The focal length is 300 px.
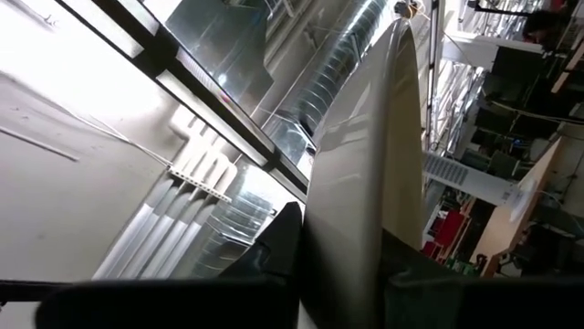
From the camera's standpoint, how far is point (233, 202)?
262.7cm

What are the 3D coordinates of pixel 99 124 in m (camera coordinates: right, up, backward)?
(-1.235, 0.245, -1.900)

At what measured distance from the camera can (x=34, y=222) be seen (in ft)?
5.873

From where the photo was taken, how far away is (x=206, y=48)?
5.563 feet

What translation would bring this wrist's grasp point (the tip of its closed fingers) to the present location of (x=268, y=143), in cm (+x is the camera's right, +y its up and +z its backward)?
(-16.9, 15.2, -201.3)

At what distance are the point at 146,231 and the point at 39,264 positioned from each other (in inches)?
26.91

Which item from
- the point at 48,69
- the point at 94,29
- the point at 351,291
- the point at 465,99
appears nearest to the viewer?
the point at 351,291

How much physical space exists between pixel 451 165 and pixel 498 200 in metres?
0.341

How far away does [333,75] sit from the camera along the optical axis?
3.056 m

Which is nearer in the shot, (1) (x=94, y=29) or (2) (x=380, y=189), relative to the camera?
(2) (x=380, y=189)

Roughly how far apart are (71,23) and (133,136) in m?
0.773

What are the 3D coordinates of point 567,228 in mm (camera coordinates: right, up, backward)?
(1679, -403, -1785)

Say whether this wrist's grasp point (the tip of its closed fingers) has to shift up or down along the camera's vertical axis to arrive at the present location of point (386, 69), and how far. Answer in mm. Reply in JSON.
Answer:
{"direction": "up", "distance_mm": 43}

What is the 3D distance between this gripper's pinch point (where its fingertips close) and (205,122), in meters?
1.663

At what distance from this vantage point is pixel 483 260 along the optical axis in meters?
2.031

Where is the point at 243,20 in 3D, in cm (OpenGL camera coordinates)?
(-29.8, 88.6, -184.3)

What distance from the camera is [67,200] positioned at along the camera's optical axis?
1.904 metres

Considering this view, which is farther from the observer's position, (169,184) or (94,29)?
(169,184)

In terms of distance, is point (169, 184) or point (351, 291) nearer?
point (351, 291)

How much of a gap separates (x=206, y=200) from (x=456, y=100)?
179.72 inches

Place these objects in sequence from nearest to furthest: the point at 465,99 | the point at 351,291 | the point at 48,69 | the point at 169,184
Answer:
the point at 351,291, the point at 48,69, the point at 169,184, the point at 465,99

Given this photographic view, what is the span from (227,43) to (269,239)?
1922mm

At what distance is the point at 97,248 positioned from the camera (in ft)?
7.055

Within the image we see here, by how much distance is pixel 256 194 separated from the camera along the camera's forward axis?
2.872 metres

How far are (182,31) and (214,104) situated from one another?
1.349 ft

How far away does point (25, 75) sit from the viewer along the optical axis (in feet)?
4.992

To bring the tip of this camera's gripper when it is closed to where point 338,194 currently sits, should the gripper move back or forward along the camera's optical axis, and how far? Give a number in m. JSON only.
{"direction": "back", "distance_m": 0.029}
